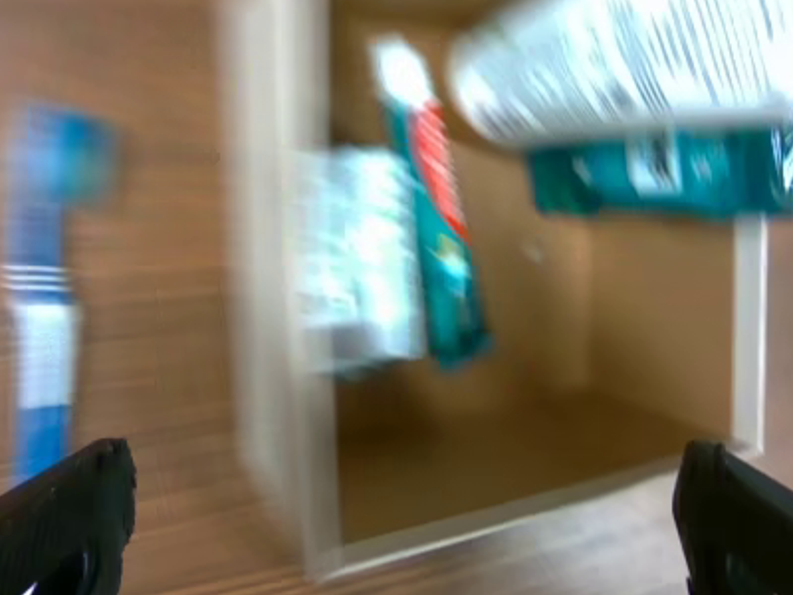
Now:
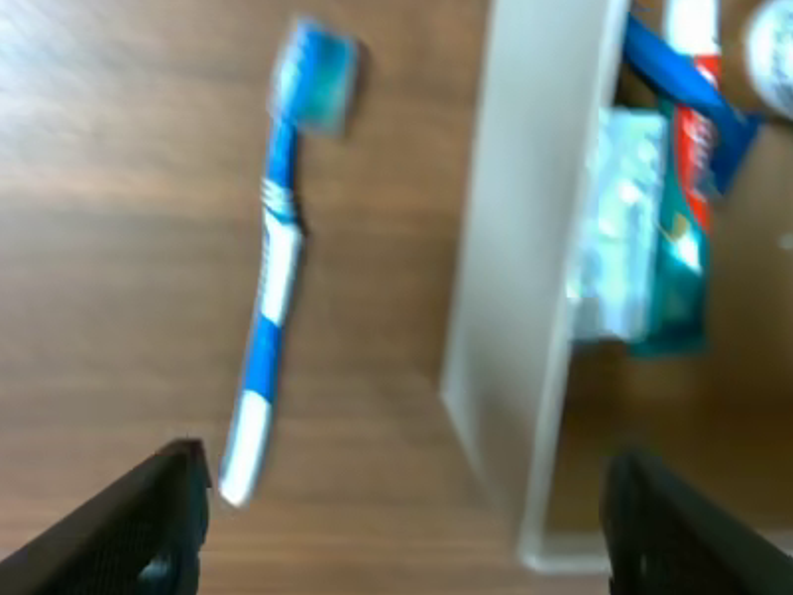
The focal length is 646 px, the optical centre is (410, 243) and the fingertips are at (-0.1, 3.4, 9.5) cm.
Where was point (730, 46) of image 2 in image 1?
[441, 90]
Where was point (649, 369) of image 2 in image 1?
[449, 382]
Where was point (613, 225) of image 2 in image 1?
[368, 254]
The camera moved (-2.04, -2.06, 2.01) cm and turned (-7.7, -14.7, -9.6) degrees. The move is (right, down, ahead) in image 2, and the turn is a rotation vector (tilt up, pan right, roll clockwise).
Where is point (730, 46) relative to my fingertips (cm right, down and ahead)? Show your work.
Match in image 1: (441, 90)
Lens distortion: small
Corrected for the turn = (441, 90) rotated by (7.7, 14.7, 9.6) degrees = (654, 7)
Disparity in x = 654 − 730 = -76 px
Pixels from centre = 654 − 410 = 244 px
Depth = (focal length × move right − pixels from centre × move ahead) ÷ disparity = (646 × (-2.04) − 244 × 2.01) ÷ (-76) = (-1317.84 − 490.44) ÷ (-76) = -1808.28 ÷ (-76) = 23.8 cm
Right of the camera = (x − centre x) × depth ÷ focal length = (730 − 410) × 23.8 ÷ 646 = 11.8 cm
Down from the camera = (y − centre y) × depth ÷ focal length = (46 − 243) × 23.8 ÷ 646 = -7.3 cm
Offset = (right, down, depth) − fingertips = (11.8, -7.3, 23.8) − (-0.1, 3.4, 9.5) = (11.9, -10.7, 14.3) cm
Between the fingers? no
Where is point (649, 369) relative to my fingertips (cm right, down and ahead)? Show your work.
Match in image 1: (449, 382)
Lens distortion: small
Corrected for the turn = (449, 382) rotated by (7.7, 14.7, 9.6) degrees = (601, 316)
Disparity in y = 316 − 369 = -53 px
Pixels from centre = 316 − 243 = 73 px
Depth = (focal length × move down − pixels from centre × move ahead) ÷ disparity = (646 × (-2.06) − 73 × 2.01) ÷ (-53) = (-1330.76 − 146.73) ÷ (-53) = -1477.49 ÷ (-53) = 27.9 cm
Right of the camera = (x − centre x) × depth ÷ focal length = (649 − 410) × 27.9 ÷ 646 = 10.3 cm
Down from the camera = (y − centre y) × depth ÷ focal length = (369 − 243) × 27.9 ÷ 646 = 5.4 cm
Offset = (right, down, depth) − fingertips = (10.3, 5.4, 27.9) − (-0.1, 3.4, 9.5) = (10.4, 2.0, 18.4) cm
Between the fingers? no
